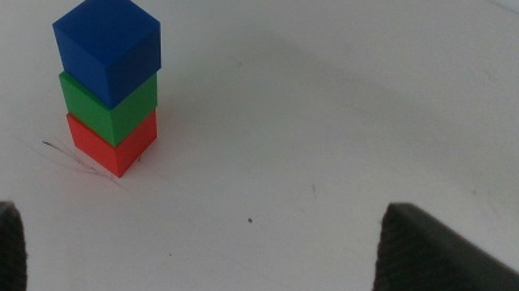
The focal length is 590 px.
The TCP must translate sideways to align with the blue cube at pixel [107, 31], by 1.9 inches to the left.
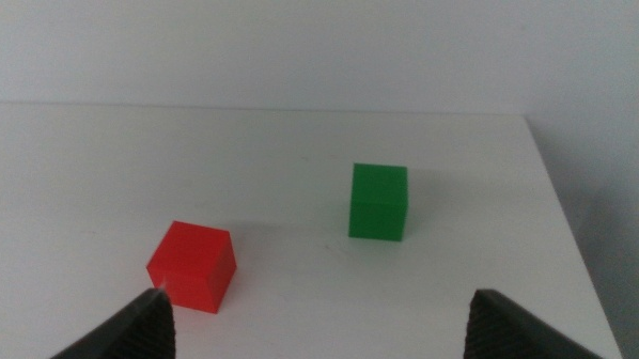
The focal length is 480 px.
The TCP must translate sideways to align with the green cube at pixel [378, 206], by 2.5 inches to the right.
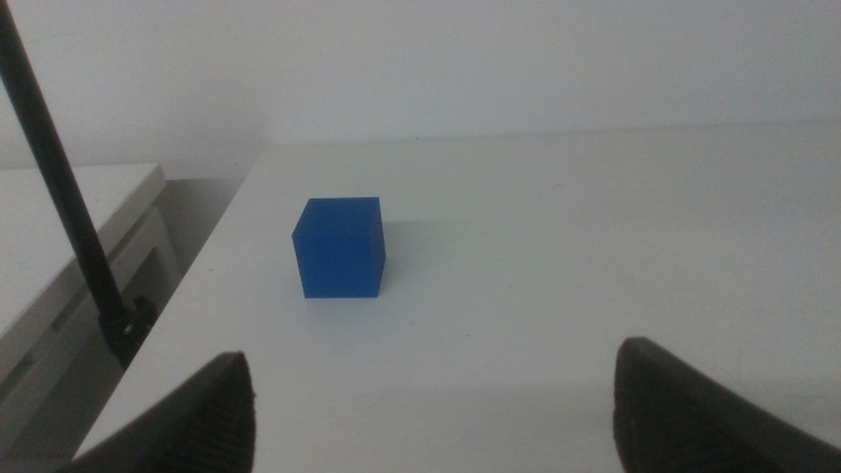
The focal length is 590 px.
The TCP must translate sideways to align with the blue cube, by 2.1 inches to the left.
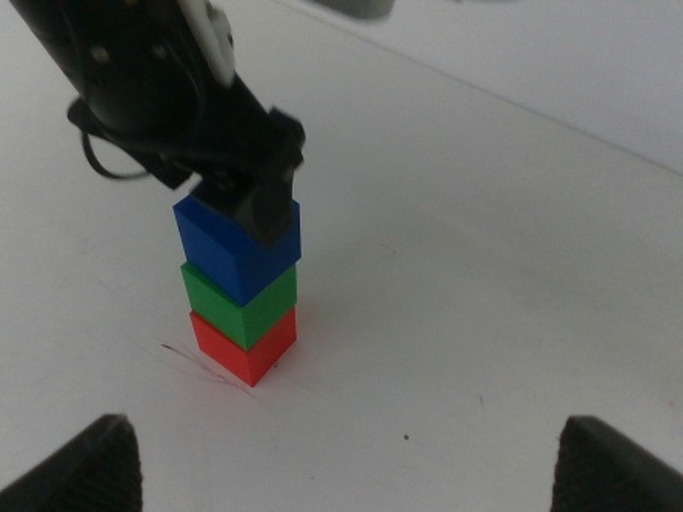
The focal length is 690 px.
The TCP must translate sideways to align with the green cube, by 2.0 inches to the left.
